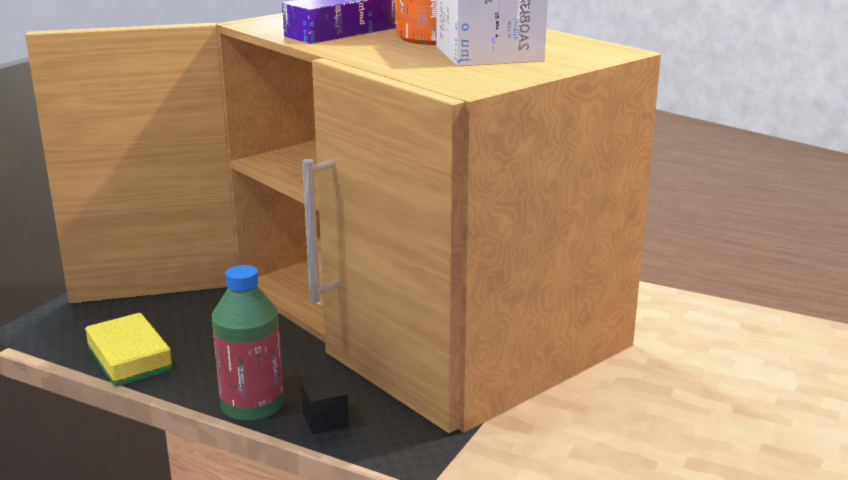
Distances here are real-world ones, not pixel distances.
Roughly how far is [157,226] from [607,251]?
0.536m

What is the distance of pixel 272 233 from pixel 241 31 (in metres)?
0.276

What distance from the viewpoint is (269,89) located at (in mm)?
1188

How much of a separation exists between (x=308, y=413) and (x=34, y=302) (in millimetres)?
720

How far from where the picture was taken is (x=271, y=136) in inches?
47.66

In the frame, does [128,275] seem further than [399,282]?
Yes

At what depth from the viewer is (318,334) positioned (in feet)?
3.721

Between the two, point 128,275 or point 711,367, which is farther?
point 128,275

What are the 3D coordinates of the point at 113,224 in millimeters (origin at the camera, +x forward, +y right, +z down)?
(1185, -368, -18)

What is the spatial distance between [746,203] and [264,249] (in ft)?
8.280

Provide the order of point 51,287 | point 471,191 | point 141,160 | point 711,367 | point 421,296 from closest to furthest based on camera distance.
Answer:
point 471,191 < point 421,296 < point 711,367 < point 141,160 < point 51,287

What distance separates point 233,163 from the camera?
1.181 meters

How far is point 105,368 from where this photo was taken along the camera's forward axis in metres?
1.059

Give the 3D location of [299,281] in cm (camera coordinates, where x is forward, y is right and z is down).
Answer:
(125.1, -15.6, 5.2)

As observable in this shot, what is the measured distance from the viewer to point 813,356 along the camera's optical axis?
3.609 feet

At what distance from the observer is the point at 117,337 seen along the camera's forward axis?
1.082m

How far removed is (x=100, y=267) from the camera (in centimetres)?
120.2
